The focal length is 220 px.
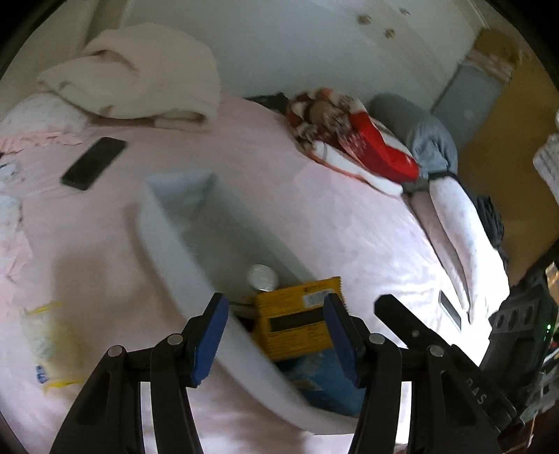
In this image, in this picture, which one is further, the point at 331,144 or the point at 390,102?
the point at 390,102

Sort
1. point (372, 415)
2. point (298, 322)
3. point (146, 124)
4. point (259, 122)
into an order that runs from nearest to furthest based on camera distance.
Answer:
point (372, 415), point (298, 322), point (146, 124), point (259, 122)

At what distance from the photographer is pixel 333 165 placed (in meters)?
0.659

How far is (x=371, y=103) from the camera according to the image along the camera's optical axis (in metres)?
1.014

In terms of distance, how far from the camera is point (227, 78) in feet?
2.596

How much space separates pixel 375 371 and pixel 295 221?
1.256ft

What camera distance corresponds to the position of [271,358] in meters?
0.166

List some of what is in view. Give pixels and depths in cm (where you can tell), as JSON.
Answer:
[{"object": "long white bin", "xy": [175, 258], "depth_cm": 17.1}, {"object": "black phone", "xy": [93, 162]}, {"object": "yellow snack packet", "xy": [295, 323], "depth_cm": 17.6}, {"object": "blue package", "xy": [325, 381], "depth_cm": 16.6}, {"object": "red folded blanket", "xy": [353, 147], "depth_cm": 58.2}, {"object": "silver lid", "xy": [262, 278], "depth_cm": 21.7}]

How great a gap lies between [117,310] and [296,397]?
21.9 centimetres

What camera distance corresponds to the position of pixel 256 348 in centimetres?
14.2

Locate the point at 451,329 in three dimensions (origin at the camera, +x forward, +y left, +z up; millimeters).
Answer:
(441, -523, -262)

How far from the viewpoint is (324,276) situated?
0.369 m

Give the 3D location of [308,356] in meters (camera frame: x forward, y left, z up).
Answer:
(0.179, -0.030, -0.107)

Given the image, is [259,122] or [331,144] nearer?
[331,144]

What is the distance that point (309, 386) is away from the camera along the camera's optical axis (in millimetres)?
160

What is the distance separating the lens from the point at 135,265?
240 millimetres

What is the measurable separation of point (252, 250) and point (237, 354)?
13.0 centimetres

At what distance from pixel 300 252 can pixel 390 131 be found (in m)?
0.798
